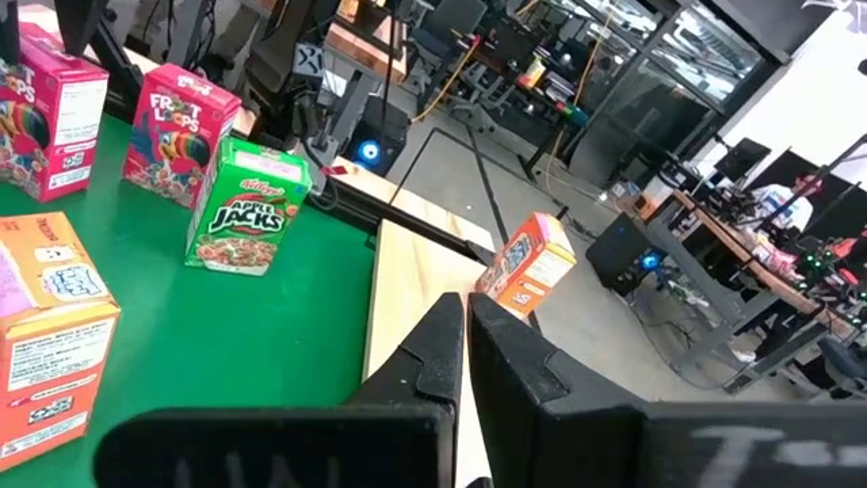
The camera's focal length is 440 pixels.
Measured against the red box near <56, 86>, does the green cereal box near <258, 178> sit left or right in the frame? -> Right.
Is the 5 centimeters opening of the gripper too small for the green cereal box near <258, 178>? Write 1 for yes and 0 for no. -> 1
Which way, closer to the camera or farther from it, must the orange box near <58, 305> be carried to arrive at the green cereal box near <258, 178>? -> Farther.
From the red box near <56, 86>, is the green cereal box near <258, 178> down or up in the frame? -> Down.
